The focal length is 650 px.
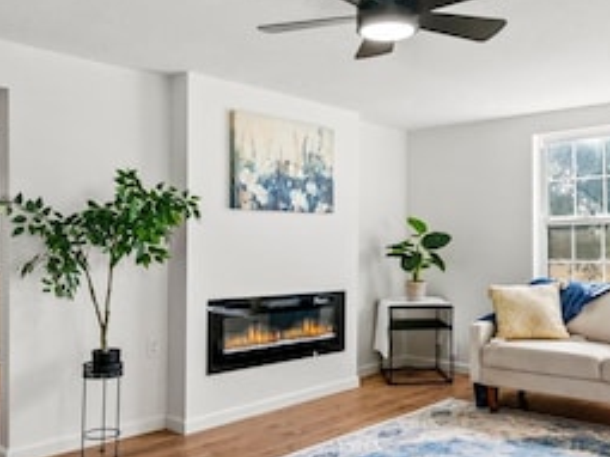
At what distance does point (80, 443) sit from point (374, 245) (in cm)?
309

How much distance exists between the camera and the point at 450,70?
13.6ft

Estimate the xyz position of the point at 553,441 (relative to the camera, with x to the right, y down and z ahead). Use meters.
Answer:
(1.52, 1.29, 3.74)

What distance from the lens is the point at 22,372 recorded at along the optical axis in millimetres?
3824

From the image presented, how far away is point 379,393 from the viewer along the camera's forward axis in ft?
16.8

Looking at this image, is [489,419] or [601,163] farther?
[601,163]

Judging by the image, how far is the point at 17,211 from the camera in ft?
12.4

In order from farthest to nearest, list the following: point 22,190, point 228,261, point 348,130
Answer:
point 348,130 > point 228,261 > point 22,190

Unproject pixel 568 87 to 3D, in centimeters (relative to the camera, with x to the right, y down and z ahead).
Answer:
(190, -101, 447)

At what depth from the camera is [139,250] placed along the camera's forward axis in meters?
3.98

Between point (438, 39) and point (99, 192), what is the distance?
7.33 ft

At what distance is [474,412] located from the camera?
4454 mm

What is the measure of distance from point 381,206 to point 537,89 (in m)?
2.02

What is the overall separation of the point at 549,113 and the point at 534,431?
9.10 ft

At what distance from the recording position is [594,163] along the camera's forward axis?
5210 mm

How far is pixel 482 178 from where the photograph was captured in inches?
230

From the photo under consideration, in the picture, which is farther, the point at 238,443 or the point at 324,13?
the point at 238,443

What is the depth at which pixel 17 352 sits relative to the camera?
381cm

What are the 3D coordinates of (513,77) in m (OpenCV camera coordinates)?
(1.42, -1.01, 4.25)

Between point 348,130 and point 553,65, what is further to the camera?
point 348,130

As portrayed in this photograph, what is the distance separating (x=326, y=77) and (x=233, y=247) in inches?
52.2

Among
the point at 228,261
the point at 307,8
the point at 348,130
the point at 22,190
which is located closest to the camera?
the point at 307,8

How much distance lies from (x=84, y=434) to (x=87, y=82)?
2.10 m
